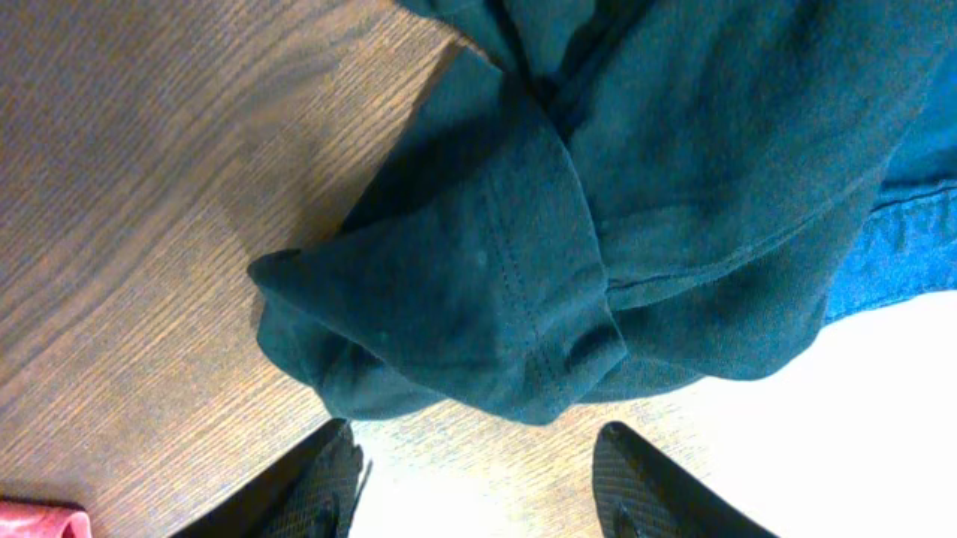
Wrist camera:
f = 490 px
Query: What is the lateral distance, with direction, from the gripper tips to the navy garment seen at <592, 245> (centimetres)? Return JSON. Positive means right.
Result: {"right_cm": 3.0}
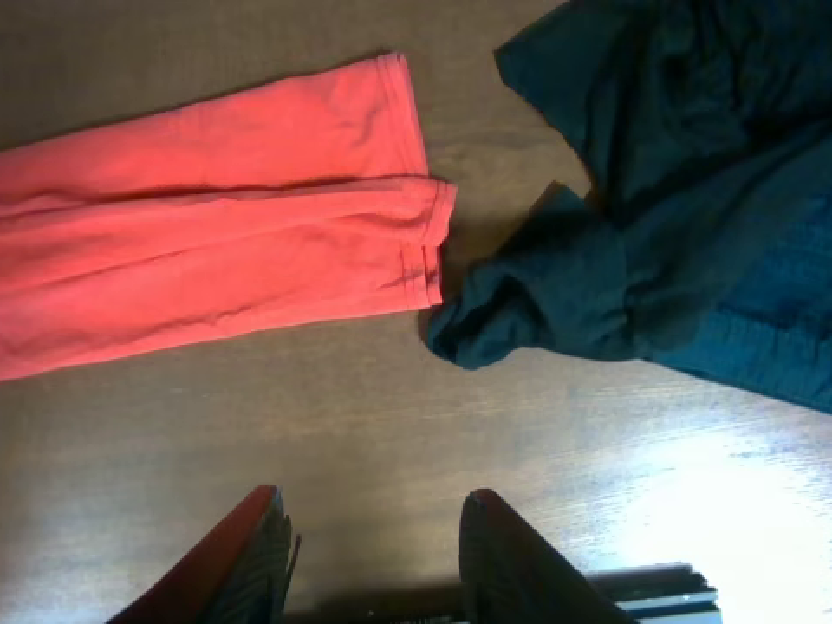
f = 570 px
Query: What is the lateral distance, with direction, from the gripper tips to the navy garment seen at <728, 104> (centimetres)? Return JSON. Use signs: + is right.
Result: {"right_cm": 22.3}
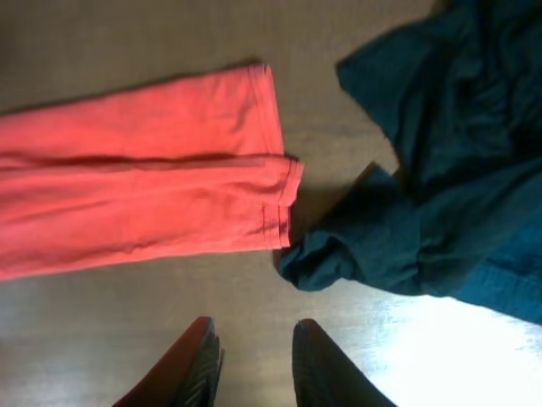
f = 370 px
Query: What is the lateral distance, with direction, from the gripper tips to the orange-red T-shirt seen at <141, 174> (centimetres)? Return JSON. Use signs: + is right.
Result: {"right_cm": -11.0}
